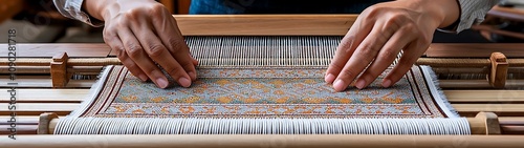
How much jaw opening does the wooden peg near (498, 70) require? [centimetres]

2.5 centimetres

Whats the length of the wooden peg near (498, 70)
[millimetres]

55 millimetres

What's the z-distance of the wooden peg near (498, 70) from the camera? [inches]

56.7 inches

